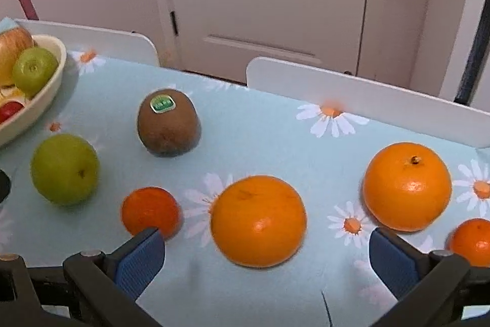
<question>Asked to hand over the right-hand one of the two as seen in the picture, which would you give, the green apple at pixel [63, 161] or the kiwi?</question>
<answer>the kiwi</answer>
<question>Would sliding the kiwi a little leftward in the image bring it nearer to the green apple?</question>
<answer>yes</answer>
